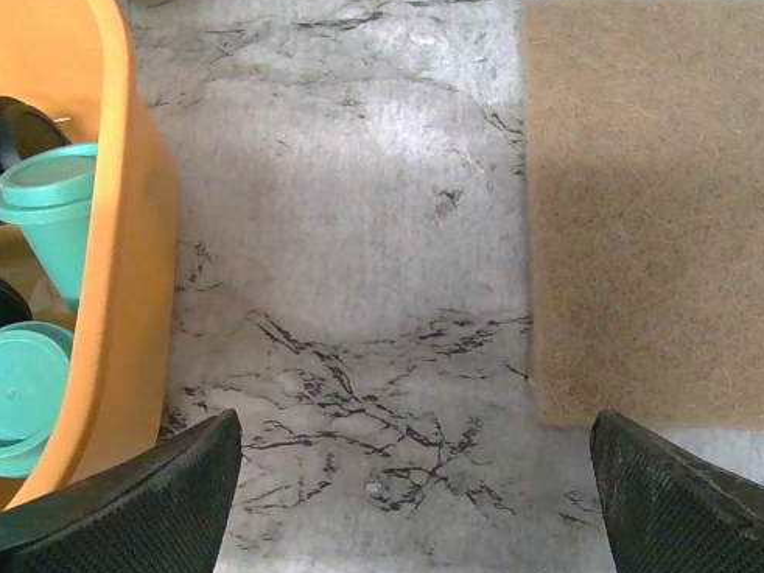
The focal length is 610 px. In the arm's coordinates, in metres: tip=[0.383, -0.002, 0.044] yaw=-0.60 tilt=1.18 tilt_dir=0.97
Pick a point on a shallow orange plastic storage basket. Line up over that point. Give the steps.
Shallow orange plastic storage basket: pixel (45, 44)
Where the gripper would land: (406, 452)
Error right in the image: about -0.103 m
Error up in the image: about 0.110 m
Image right, in the arm's axes = (cos(yaw), sin(yaw)) = (cos(-0.60), sin(-0.60)) = (0.825, -0.565)
Image up, in the arm's axes = (-sin(yaw), cos(yaw)) = (0.565, 0.825)
Move = error right * image right + error up * image up = -0.103 * (0.825, -0.565) + 0.110 * (0.565, 0.825) = (-0.023, 0.149) m
New position = tip + move = (0.383, -0.002) + (-0.023, 0.149) = (0.360, 0.147) m
Length of the move = sqrt((-0.023)^2 + 0.149^2) = 0.151 m
Already lined up (within 0.02 m)? 0.151 >= 0.02, so no
